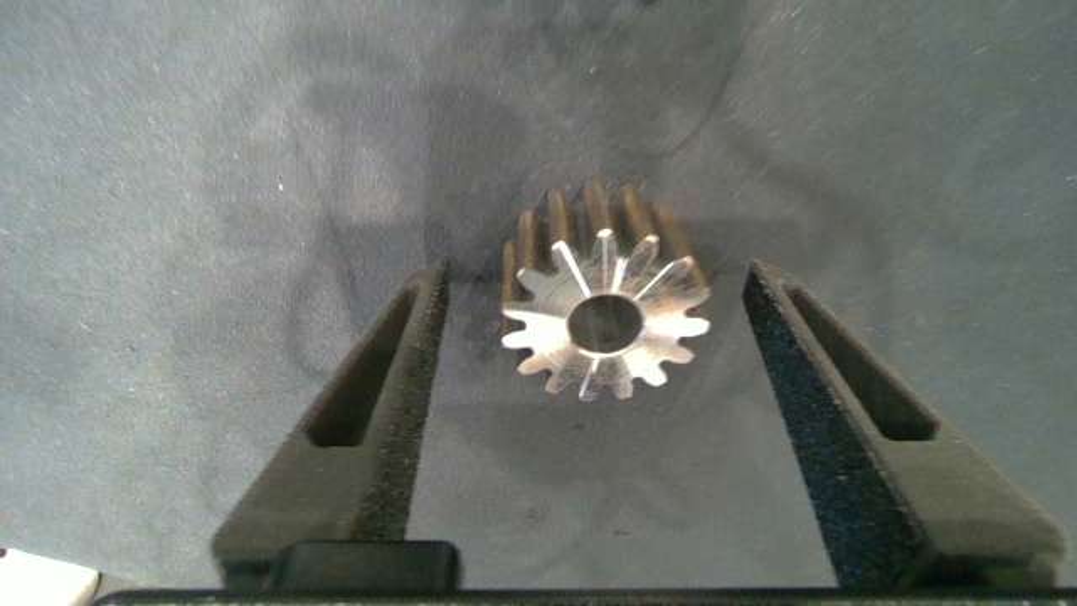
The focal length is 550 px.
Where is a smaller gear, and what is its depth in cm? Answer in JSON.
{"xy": [599, 325], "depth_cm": 11.3}
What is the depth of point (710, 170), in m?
0.116
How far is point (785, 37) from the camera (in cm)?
10.1
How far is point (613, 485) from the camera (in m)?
0.176
